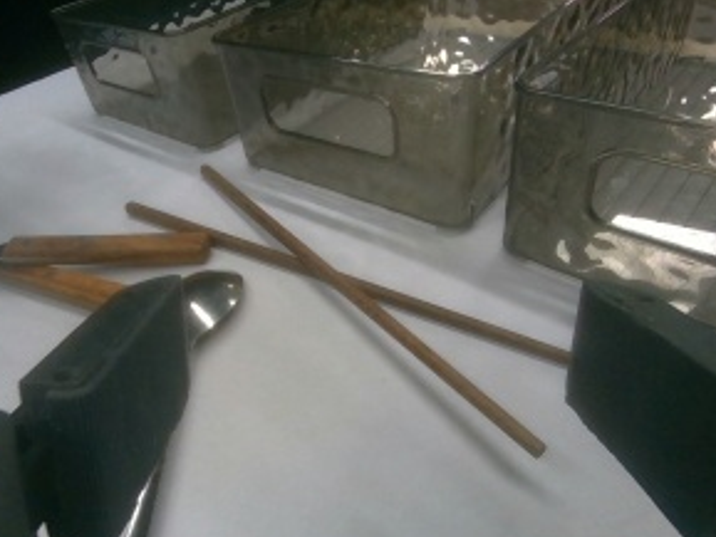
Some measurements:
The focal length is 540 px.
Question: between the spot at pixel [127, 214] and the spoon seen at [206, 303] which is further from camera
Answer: The spot at pixel [127, 214]

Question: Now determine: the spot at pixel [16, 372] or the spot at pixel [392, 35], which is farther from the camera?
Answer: The spot at pixel [392, 35]

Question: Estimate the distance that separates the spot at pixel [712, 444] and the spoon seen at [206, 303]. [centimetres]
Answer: 19.9 cm

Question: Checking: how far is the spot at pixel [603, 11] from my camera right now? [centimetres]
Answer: 30.5 cm

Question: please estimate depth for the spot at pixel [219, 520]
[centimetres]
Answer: 16.2 cm

